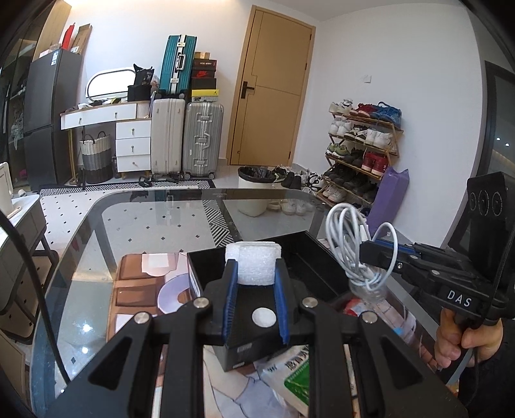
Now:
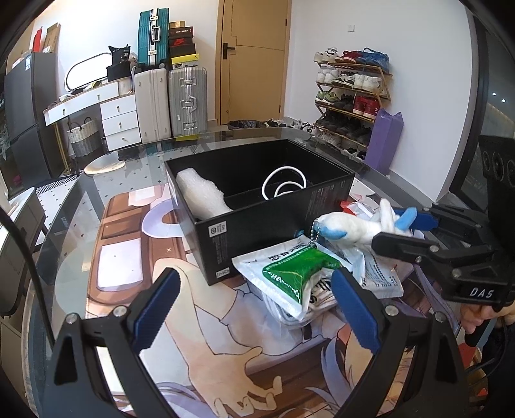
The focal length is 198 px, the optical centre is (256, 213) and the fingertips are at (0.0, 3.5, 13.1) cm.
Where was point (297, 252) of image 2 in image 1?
[308, 361]
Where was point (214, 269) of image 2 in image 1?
[234, 364]
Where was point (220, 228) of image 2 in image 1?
[247, 346]
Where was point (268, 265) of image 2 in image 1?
[289, 377]
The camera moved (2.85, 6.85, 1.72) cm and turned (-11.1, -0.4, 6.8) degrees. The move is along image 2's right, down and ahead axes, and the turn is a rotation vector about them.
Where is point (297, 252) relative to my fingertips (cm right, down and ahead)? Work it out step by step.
Same point in image 1: (308, 361)
Lens distortion: too large to triangulate
Depth: about 14.7 cm
Right of the camera = (x - centre x) * depth / focal length = (297 - 256) * 14.7 / 198 = 3.0 cm
Down from the camera = (y - centre y) * depth / focal length = (252 - 213) * 14.7 / 198 = 2.9 cm
From the fingertips = (right, down, depth) - fingertips = (3.0, 2.9, 14.7) - (0.0, 3.5, 13.1) = (3.0, -0.6, 1.6) cm
Would the fingertips close on that exact spot? no
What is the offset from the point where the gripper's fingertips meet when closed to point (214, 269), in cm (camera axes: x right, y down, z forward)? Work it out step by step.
Same point in image 1: (234, 364)
Lens distortion: too large to triangulate
Depth: about 15.4 cm
Right of the camera: about -3.4 cm
Down from the camera: about 4.5 cm
From the fingertips = (right, down, depth) - fingertips = (-3.4, 4.5, 15.4) - (0.0, 3.5, 13.1) = (-3.4, 1.0, 2.3) cm
Would the fingertips close on that exact spot? no
